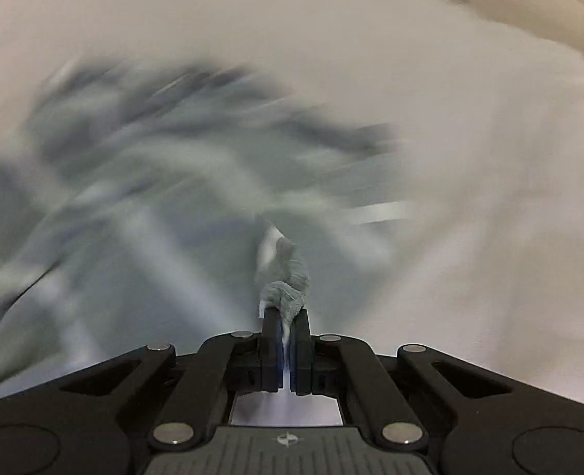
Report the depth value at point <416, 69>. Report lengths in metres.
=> 0.395m
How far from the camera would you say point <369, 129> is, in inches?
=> 11.8in
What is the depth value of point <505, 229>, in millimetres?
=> 241mm
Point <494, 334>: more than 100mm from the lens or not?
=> yes
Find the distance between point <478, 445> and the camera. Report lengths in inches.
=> 2.0in
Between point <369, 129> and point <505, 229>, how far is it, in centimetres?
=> 13.1cm
